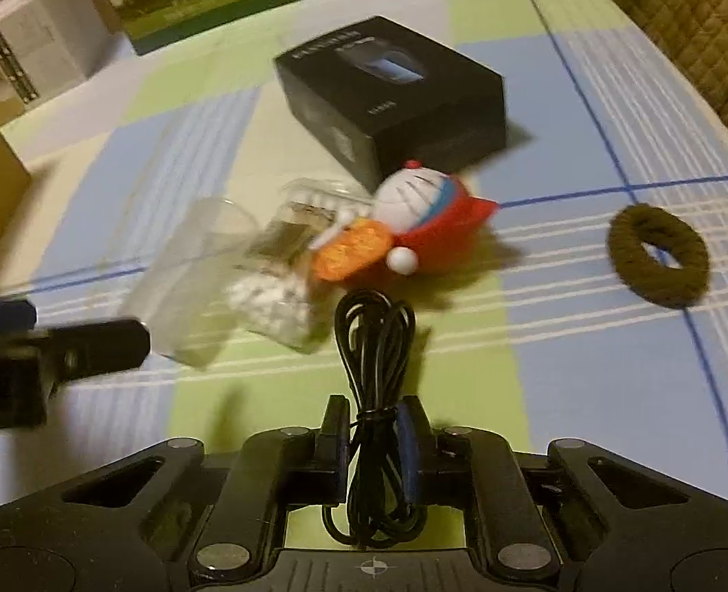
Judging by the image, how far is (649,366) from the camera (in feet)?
0.568

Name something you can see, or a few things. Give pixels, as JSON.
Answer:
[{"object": "brown hair tie", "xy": [660, 254]}, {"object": "coiled black cable", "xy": [375, 354]}]

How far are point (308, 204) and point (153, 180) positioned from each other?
0.493 ft

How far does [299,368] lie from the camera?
0.694ft

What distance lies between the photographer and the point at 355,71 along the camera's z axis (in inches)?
10.17

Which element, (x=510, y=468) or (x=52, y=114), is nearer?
(x=510, y=468)

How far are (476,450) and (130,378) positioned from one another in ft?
0.643

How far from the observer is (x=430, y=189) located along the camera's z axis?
196 mm

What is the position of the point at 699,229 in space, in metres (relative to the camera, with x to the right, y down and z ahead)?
(0.157, -0.031, 0.202)

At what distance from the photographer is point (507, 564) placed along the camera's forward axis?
55 mm

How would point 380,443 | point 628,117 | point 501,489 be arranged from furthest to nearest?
point 628,117 > point 380,443 > point 501,489

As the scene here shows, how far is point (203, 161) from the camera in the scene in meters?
0.323

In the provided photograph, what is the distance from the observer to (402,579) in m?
0.054

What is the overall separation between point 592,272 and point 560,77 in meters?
0.159

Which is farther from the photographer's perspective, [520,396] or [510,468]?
[520,396]

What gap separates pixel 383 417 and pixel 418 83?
0.574 ft

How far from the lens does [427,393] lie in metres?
0.192

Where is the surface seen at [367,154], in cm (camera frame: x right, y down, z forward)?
(0.2, -6.6, 23.5)
